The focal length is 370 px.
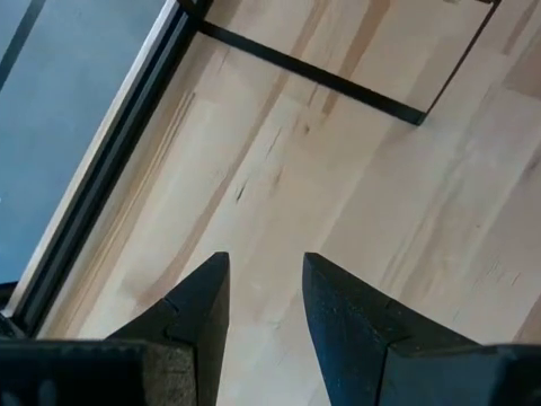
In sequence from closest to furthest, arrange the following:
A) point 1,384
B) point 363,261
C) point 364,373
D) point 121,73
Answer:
point 1,384
point 364,373
point 363,261
point 121,73

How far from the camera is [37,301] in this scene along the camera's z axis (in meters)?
0.310

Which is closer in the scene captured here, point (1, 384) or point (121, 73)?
point (1, 384)

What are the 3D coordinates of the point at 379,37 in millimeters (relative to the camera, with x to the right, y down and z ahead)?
(83, -127, 289)

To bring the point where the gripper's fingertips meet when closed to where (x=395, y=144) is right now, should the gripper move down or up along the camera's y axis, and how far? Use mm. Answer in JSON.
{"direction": "up", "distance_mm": 63}

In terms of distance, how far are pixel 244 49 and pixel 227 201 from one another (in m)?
0.130

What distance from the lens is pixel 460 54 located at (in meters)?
0.277

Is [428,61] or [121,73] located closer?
[428,61]

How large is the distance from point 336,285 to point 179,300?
0.035 metres

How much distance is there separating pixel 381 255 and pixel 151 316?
0.757ft

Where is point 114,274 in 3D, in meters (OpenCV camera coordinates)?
(-0.138, 0.063, 0.310)

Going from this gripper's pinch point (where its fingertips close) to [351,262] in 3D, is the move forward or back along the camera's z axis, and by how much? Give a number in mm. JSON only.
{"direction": "forward", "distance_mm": 165}

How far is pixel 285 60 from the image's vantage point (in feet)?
0.988

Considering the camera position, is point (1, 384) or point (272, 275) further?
point (272, 275)

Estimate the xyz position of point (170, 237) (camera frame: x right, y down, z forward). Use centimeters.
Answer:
(-8.5, 2.9, 30.4)

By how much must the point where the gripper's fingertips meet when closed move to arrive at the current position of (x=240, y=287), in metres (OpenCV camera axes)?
(-0.024, 0.047, 0.178)

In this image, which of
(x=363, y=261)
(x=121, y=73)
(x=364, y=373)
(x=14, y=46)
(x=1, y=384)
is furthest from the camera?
(x=14, y=46)

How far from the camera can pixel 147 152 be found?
316 mm

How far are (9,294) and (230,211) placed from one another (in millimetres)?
242

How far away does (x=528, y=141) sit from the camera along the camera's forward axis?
10.32 inches

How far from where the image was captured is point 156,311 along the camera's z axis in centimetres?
6.7

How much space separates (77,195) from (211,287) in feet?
0.909

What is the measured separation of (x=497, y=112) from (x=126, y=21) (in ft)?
4.730

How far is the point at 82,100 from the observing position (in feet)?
4.437

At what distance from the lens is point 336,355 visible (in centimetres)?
8.2

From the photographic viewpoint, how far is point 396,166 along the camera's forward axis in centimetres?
27.6

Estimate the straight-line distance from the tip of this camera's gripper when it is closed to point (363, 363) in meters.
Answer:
0.045
